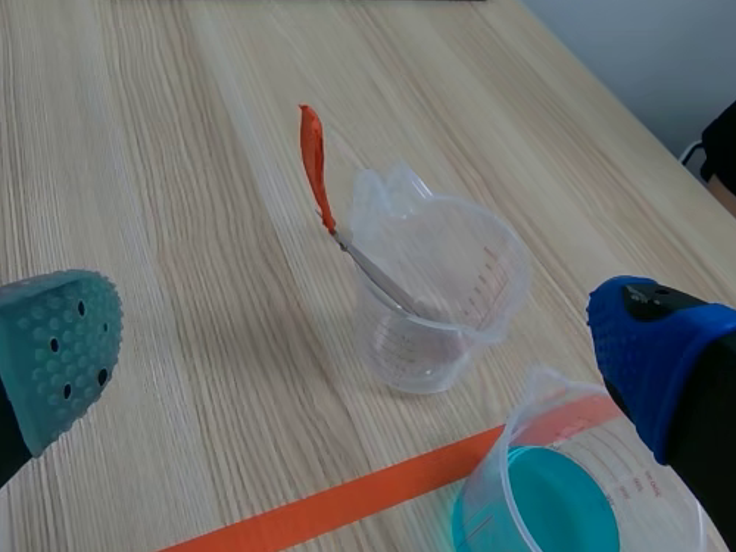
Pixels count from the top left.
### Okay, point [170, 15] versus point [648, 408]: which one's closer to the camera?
Point [648, 408].

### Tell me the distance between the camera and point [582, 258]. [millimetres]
Approx. 440 millimetres.

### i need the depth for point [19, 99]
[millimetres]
Approx. 456 millimetres.

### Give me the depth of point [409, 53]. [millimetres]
Approx. 588 millimetres.

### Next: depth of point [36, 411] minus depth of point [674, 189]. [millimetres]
Approx. -420 millimetres.

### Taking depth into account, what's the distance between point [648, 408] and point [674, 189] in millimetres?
Approx. 493 millimetres.

